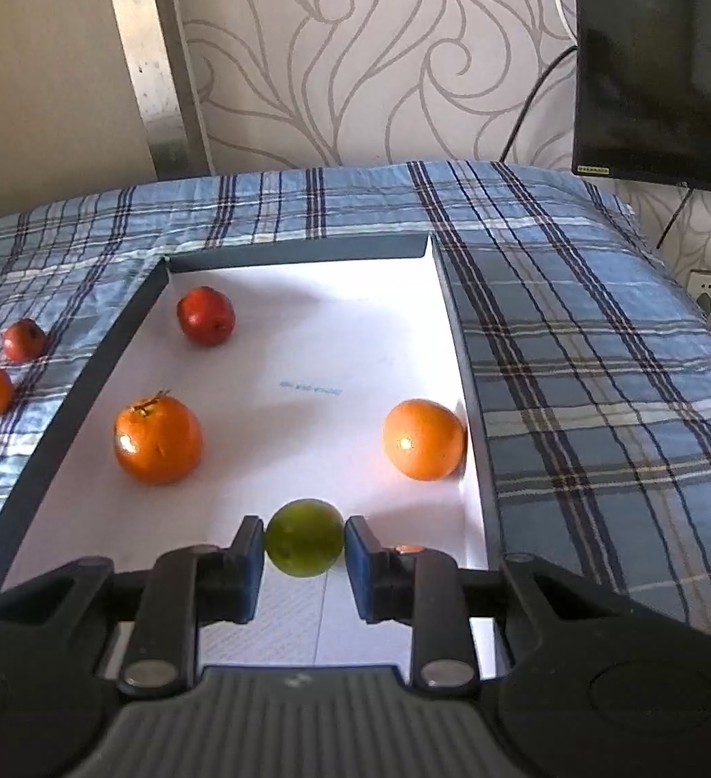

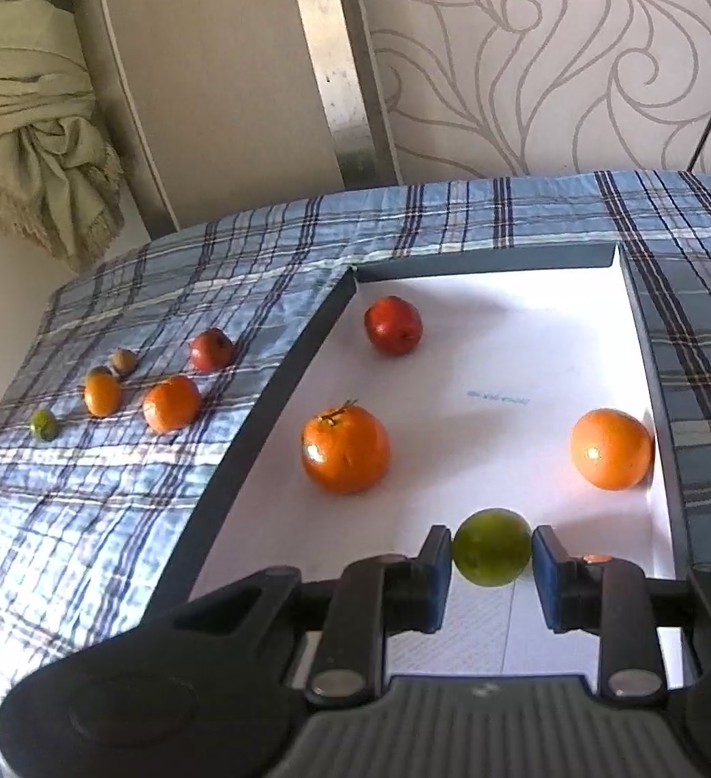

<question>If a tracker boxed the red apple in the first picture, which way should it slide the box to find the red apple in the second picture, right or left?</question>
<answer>right</answer>
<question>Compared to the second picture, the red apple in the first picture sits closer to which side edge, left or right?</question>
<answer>left</answer>
